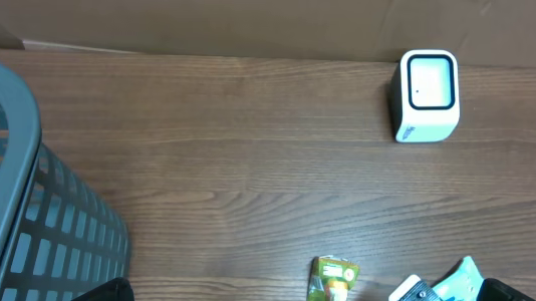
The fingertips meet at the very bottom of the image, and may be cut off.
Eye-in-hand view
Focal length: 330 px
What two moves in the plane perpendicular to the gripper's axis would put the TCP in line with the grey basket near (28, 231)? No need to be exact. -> left 19cm; down 6cm
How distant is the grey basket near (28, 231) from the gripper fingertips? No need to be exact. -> about 23cm
